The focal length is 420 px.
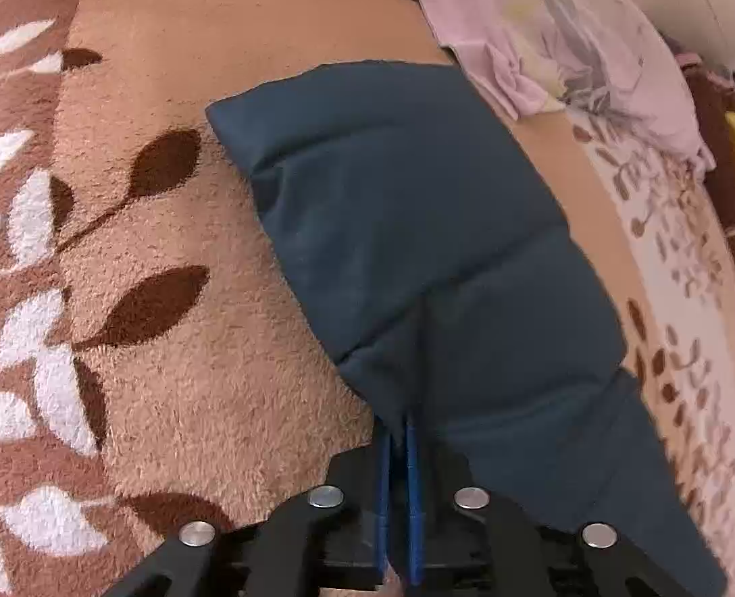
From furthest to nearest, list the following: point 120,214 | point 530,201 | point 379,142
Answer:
point 530,201, point 379,142, point 120,214

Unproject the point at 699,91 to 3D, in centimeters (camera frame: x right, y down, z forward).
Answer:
(64.1, -42.5, 53.8)

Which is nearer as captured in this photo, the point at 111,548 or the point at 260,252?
the point at 111,548

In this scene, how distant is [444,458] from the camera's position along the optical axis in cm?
9.4

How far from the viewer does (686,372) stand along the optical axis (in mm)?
255

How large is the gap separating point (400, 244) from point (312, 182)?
3.1cm

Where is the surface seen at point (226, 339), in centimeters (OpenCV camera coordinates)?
(-3.9, 1.1, 11.0)

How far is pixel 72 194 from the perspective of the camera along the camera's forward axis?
9.9 cm

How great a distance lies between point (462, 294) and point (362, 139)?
0.058m

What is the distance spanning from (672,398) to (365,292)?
0.257m

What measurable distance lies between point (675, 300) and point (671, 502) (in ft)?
0.678

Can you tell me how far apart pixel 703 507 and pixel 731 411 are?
0.166 metres

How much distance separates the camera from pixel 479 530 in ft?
0.223

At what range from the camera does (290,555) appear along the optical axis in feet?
0.199

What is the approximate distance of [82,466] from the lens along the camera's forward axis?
80 millimetres

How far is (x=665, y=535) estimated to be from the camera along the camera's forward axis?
0.439 feet

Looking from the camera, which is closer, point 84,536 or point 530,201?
point 84,536

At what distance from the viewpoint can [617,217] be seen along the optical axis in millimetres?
262

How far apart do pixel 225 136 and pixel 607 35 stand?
41.4cm

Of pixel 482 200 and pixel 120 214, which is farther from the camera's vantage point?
pixel 482 200

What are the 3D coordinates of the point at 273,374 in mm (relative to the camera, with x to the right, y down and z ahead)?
(-26, 21, 113)

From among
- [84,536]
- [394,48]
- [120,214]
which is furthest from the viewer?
[394,48]

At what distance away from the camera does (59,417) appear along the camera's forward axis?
0.081m
